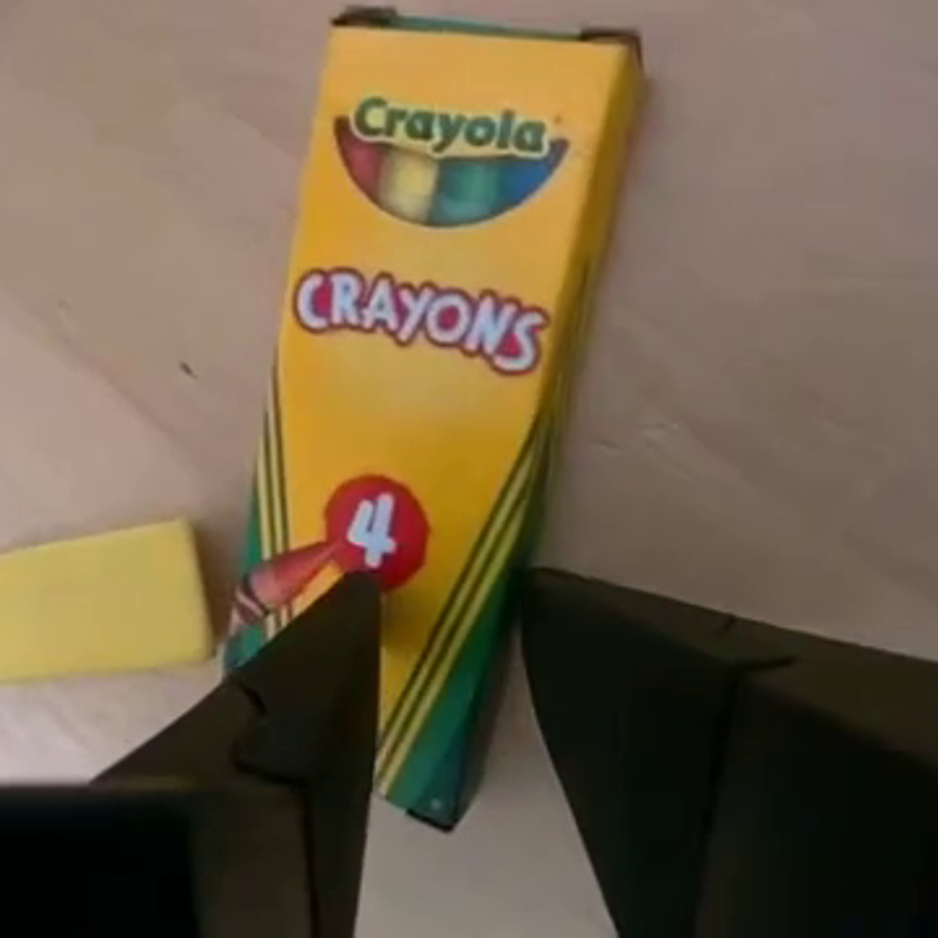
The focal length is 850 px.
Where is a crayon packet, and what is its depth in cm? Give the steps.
Position in the image: (470, 134)
Edge pixels: (271, 374), (554, 434)
Apparent span = sqrt((554 - 271)^2 + (434 - 374)^2) = 289 px
True span: about 3.6 cm
Distance from the camera = focal length * true span / apparent span = 850 * 3.6 / 289 = 10.6 cm
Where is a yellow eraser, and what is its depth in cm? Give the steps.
Position in the image: (69, 608)
Edge pixels: (66, 543), (90, 671)
Apparent span = sqrt((90 - 66)^2 + (671 - 543)^2) = 130 px
True span: about 2.1 cm
Distance from the camera = focal length * true span / apparent span = 850 * 2.1 / 130 = 13.7 cm
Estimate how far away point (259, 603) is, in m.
0.111
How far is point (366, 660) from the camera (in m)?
0.086
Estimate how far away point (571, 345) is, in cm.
10.1
